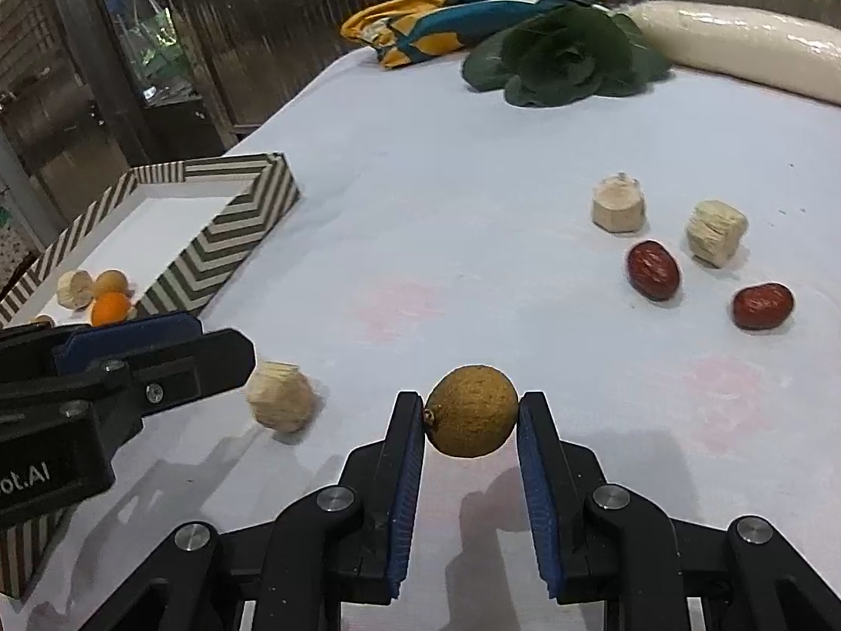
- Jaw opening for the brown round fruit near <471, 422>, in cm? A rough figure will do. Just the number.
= 2
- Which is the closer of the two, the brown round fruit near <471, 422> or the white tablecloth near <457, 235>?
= brown round fruit
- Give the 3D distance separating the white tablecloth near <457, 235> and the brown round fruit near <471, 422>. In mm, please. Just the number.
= 156
